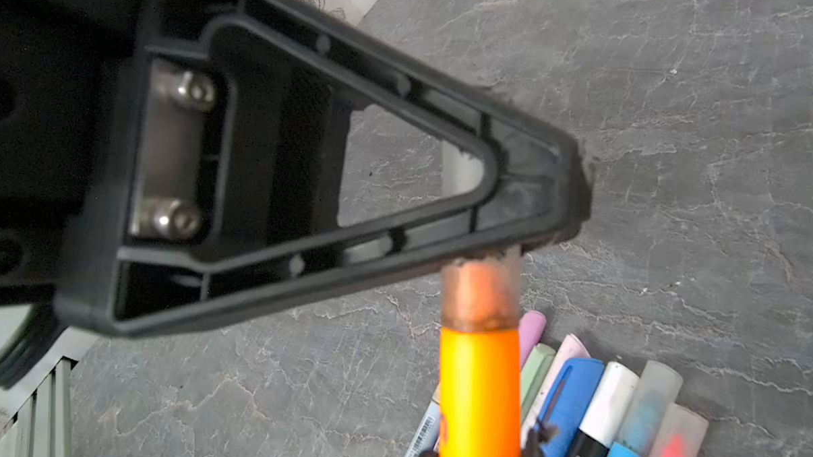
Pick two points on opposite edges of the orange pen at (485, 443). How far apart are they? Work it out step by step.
True span: about 1.3 cm
Endpoints: (440, 443), (519, 443)
Span in the image = 519 - 440 = 79 px
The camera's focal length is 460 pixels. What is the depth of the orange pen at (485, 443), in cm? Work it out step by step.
Depth = focal length * true span / span in the image = 460 * 1.3 / 79 = 7.6 cm
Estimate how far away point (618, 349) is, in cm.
22.1
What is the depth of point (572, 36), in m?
0.37
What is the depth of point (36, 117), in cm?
7.2
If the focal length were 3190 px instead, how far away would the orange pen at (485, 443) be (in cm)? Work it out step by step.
Depth = focal length * true span / span in the image = 3190 * 1.3 / 79 = 52.5 cm
